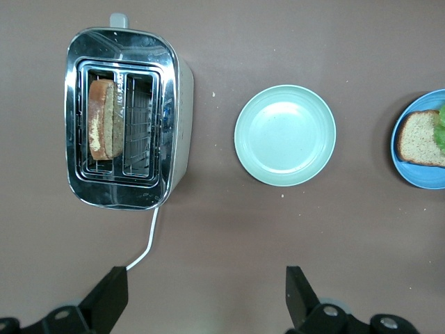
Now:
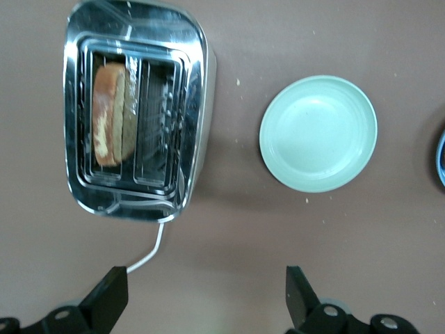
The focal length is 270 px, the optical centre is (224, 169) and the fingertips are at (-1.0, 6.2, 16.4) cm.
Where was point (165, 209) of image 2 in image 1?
[151, 198]
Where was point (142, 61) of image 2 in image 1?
[127, 76]
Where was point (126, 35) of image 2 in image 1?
[114, 56]
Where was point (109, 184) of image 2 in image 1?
[103, 178]
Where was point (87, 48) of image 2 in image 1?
[84, 68]
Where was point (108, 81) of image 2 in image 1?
[100, 91]
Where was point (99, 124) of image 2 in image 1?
[92, 125]
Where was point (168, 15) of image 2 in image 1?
[146, 40]
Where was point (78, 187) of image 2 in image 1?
[77, 182]
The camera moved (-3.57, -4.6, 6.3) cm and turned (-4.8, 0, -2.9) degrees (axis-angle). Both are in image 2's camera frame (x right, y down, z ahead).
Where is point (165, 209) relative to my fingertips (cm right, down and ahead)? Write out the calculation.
Match in image 1: (151, 198)
Lens distortion: small
Corrected for the turn = (151, 198) rotated by (4.8, 0, 2.9) degrees = (151, 172)
Parallax in y = 172 − 209 = -37 px
Pixels from centre = 172 − 169 = 3 px
Depth = (focal length × move down − pixels from centre × move ahead) ÷ parallax = (270 × (-4.6) − 3 × 6.3) ÷ (-37) = (-1242 − 18.9) ÷ (-37) = -1260.9 ÷ (-37) = 34.1 cm
Right of the camera = (x − centre x) × depth ÷ focal length = (165 − 224) × 34.1 ÷ 270 = -7.5 cm
Down from the camera = (y − centre y) × depth ÷ focal length = (209 − 169) × 34.1 ÷ 270 = 5.1 cm
From the fingertips = (right, down, depth) − fingertips = (-7.5, 5.1, 34.1) − (-1.0, 6.2, 16.4) = (-6.5, -1.1, 17.7) cm
Between the fingers? no
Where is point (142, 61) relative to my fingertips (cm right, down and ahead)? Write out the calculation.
Match in image 1: (127, 76)
Lens distortion: small
Corrected for the turn = (127, 76) rotated by (4.8, 0, 2.9) degrees = (129, 45)
Parallax in y = 45 − 61 = -16 px
Pixels from centre = 45 − 169 = -124 px
Depth = (focal length × move down − pixels from centre × move ahead) ÷ parallax = (270 × (-4.6) − (-124) × 6.3) ÷ (-16) = (-1242 − (-781.2)) ÷ (-16) = -460.8 ÷ (-16) = 28.8 cm
Right of the camera = (x − centre x) × depth ÷ focal length = (142 − 224) × 28.8 ÷ 270 = -8.7 cm
Down from the camera = (y − centre y) × depth ÷ focal length = (61 − 169) × 28.8 ÷ 270 = -11.5 cm
From the fingertips = (right, down, depth) − fingertips = (-8.7, -11.5, 28.8) − (-1.0, 6.2, 16.4) = (-7.7, -17.7, 12.4) cm
Between the fingers? no
